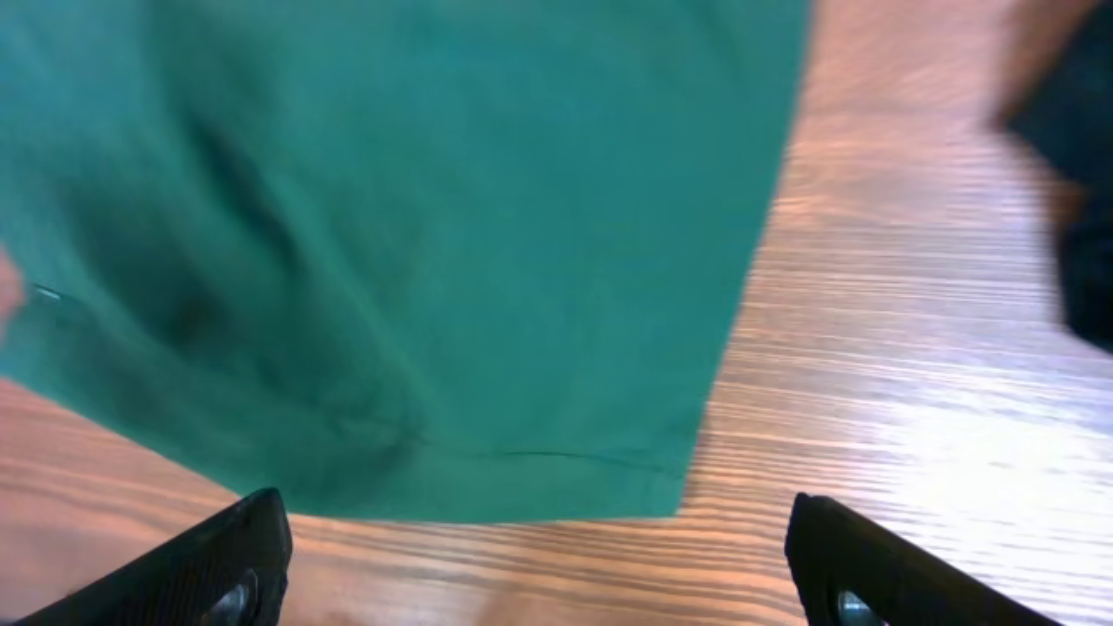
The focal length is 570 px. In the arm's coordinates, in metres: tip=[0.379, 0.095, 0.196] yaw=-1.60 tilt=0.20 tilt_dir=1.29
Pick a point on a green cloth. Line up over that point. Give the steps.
Green cloth: at (385, 214)
Spot straight below the gripper: (631, 231)
Error right in the image ≈ -0.131 m
Error up in the image ≈ 0.003 m
Image right, in the arm's axes = (cos(yaw), sin(yaw)) = (cos(-1.60), sin(-1.60)) = (-0.029, -1.000)
Image up, in the arm's axes = (-sin(yaw), cos(yaw)) = (1.000, -0.029)
Move = error right * image right + error up * image up = -0.131 * (-0.029, -1.000) + 0.003 * (1.000, -0.029) = (0.007, 0.131) m
Goal = tip + move = (0.379, 0.095) + (0.007, 0.131) = (0.386, 0.226) m
Distance to move = sqrt(0.007^2 + 0.131^2) = 0.131 m
Lined up before the move (within 0.02 m)? 0.131 >= 0.02, so no
